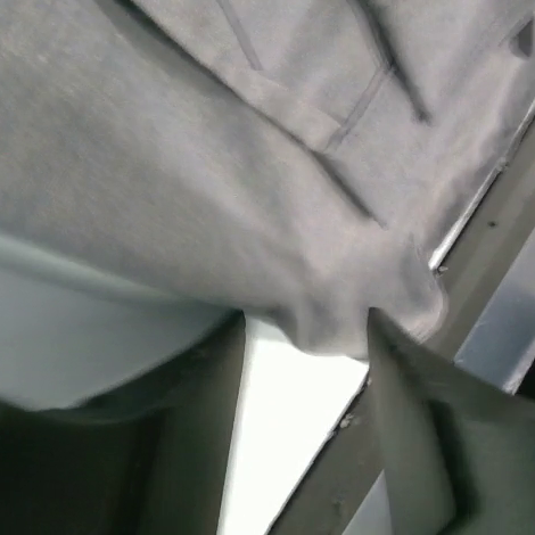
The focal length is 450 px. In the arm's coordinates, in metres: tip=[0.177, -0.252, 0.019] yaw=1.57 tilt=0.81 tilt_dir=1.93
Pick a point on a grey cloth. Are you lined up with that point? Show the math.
Grey cloth: at (329, 307)
Going straight down, the gripper lands at: (284, 297)
Offset right in the picture ≈ 0.019 m
Offset up in the picture ≈ -0.014 m
Picture right, in the arm's axes = (cos(yaw), sin(yaw)) = (cos(1.57), sin(1.57)) = (0.001, 1.000)
Picture up, in the arm's axes = (-sin(yaw), cos(yaw)) = (-1.000, 0.001)
Move = offset right · picture right + offset up · picture up = 0.019 · (0.001, 1.000) + (-0.014) · (-1.000, 0.001) = (0.014, 0.019) m
New position = tip + move = (0.177, -0.252) + (0.014, 0.019) = (0.191, -0.233) m
Distance to move = √(0.014² + 0.019²) = 0.024 m
Lined up (within 0.02 m)? 0.024 ≥ 0.02, so no
